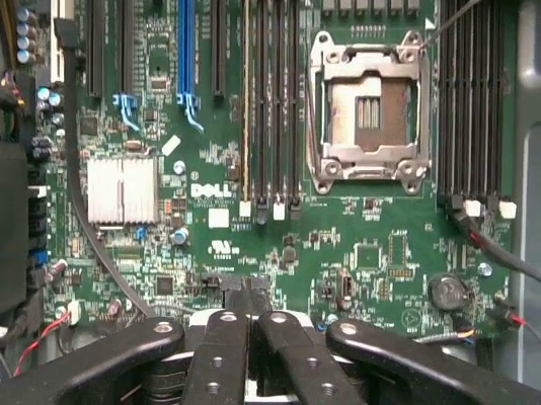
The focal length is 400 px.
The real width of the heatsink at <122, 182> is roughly 4.6 cm.
